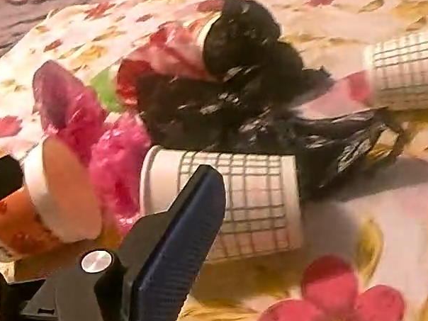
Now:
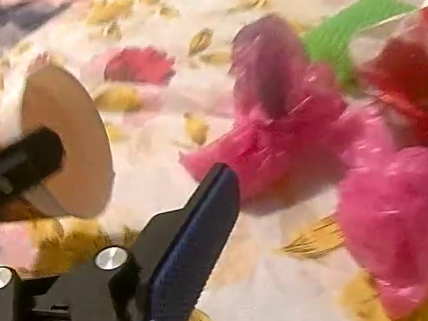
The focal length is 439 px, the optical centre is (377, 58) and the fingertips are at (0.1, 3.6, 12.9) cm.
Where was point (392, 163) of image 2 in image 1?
[112, 133]
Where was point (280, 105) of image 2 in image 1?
[62, 120]
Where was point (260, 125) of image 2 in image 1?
[52, 134]
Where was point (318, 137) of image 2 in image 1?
[90, 137]
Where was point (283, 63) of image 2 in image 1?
[60, 92]
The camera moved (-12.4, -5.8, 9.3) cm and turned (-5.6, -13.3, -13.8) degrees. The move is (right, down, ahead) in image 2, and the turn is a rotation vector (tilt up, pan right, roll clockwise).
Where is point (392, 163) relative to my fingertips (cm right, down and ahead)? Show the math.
Match in image 1: (112, 133)
Lens distortion: too large to triangulate
Estimated depth ≈ 19.1 cm
Right of the camera = (x - centre x) * depth / focal length = (392 - 377) * 19.1 / 439 = 0.7 cm
Down from the camera = (y - centre y) * depth / focal length = (163 - 58) * 19.1 / 439 = 4.6 cm
Offset = (right, down, depth) - fingertips = (0.7, 4.6, 19.1) - (0.1, 3.6, 12.9) = (0.6, 1.0, 6.2) cm
Is that point where the fingertips would close? no
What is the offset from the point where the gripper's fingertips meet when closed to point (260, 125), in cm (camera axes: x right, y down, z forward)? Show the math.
Match in image 1: (52, 134)
Lens distortion: significant, but it mostly cancels in the depth
With the camera's turn undone = (52, 134) rotated by (5.6, 13.3, 13.8) degrees = (186, 26)
Disparity in y = 26 - 125 = -99 px
Pixels from centre = 26 - 58 = -32 px
Depth = (focal length * move down - pixels from centre * move ahead) / disparity = (439 * (-5.8) - (-32) * 9.3) / (-99) = (-2546.2 - (-297.6)) / (-99) = -2248.6 / (-99) = 22.7 cm
Right of the camera ≈ -6.3 cm
Down from the camera ≈ 3.6 cm
Offset = (right, down, depth) - fingertips = (-6.3, 3.6, 22.7) - (0.1, 3.6, 12.9) = (-6.4, 0.0, 9.8) cm
Is that point where the fingertips would close? no
